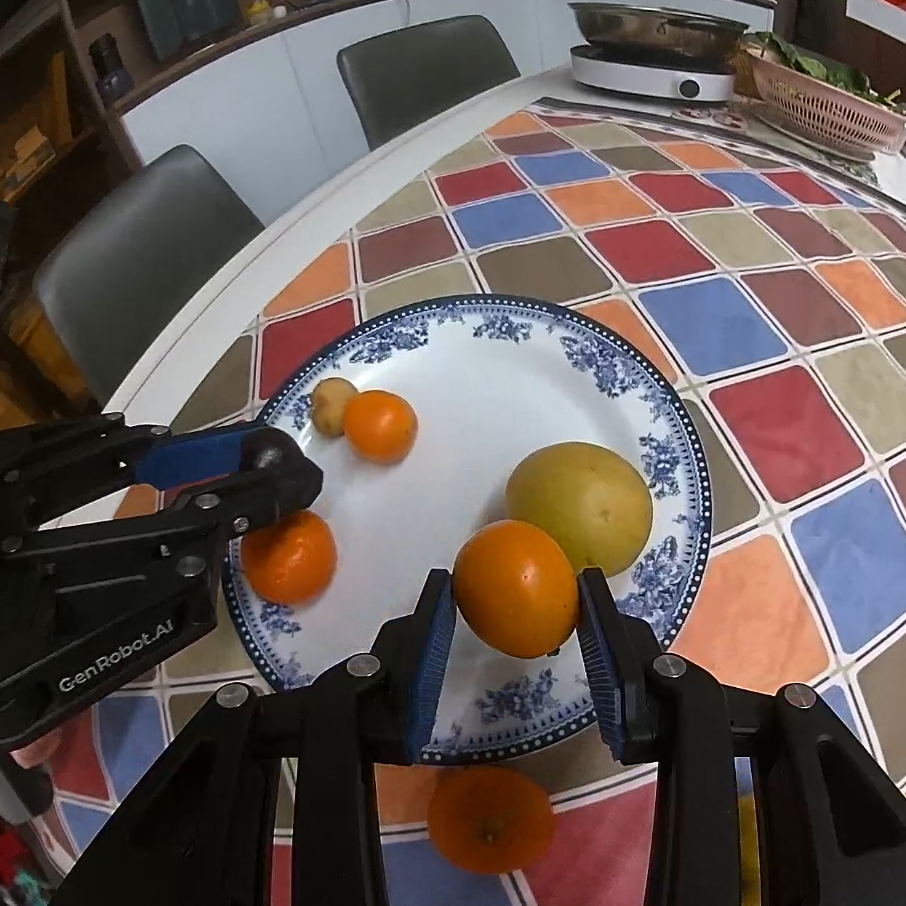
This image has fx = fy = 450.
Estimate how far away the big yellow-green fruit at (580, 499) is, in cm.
14.5
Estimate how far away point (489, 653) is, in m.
0.153
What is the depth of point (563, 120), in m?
0.406
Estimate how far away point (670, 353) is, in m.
0.216
